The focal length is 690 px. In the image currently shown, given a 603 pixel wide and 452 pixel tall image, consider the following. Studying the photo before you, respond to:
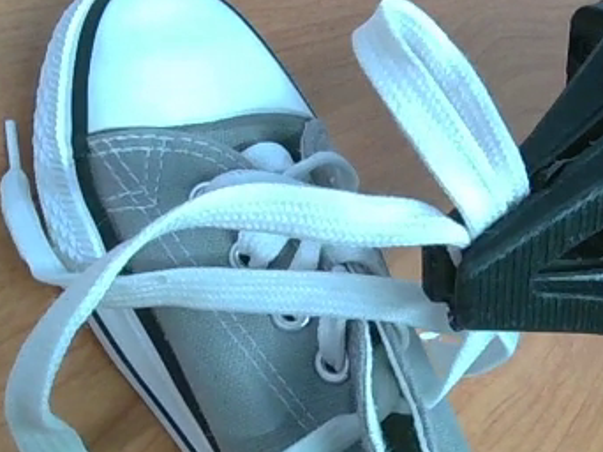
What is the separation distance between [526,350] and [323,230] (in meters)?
0.18

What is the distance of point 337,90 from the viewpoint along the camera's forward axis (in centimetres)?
27.8

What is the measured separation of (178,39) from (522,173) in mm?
99

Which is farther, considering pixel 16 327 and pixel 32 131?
pixel 32 131

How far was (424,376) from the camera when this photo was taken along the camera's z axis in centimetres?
15.1

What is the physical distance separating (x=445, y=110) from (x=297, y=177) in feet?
0.19

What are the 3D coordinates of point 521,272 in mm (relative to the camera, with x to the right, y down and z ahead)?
(41, 9, 126)

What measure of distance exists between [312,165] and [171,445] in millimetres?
82

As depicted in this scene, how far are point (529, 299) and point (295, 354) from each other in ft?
0.18

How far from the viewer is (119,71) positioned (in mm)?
177

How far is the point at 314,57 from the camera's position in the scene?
28.0 cm

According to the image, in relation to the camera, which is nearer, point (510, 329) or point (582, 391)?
point (510, 329)

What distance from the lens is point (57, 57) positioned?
18.3cm

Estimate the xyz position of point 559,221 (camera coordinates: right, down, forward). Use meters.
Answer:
(0.048, -0.001, 0.123)

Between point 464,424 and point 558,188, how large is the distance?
5.34 inches

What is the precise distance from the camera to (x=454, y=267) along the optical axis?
12.9cm

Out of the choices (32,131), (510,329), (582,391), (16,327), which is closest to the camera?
(510,329)

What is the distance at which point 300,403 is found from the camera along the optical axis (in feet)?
0.50

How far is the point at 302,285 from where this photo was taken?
136mm

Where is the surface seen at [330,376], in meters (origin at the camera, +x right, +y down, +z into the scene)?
(0.007, 0.034, 0.153)

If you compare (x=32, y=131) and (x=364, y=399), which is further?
(x=32, y=131)

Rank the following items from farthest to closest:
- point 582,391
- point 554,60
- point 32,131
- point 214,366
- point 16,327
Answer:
point 554,60
point 582,391
point 32,131
point 16,327
point 214,366

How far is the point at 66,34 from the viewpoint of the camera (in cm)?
18.5
